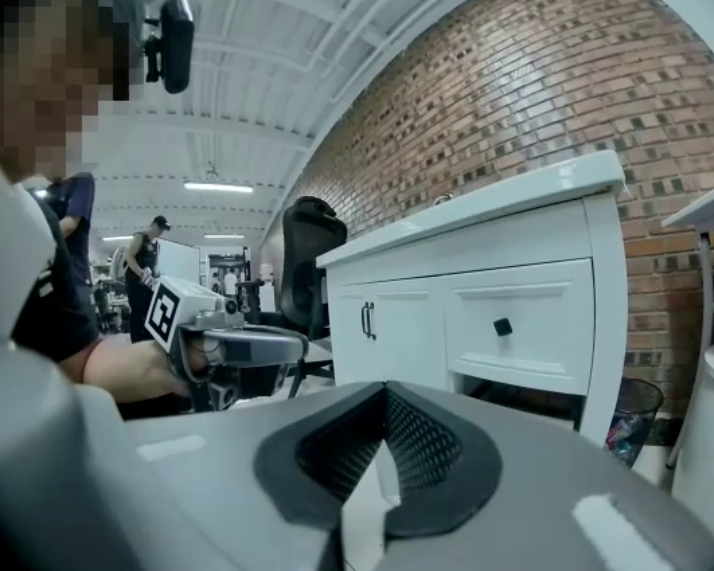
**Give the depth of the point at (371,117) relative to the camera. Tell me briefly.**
It's about 1326 mm away.

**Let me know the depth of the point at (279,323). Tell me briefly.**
Somewhere near 1104 mm.

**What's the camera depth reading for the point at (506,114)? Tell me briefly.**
Approximately 542 mm.

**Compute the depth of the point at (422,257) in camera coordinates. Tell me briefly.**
Roughly 474 mm from the viewpoint.

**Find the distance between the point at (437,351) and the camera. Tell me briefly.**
Somewhere near 455 mm.

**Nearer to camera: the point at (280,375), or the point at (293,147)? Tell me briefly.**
Closer: the point at (280,375)

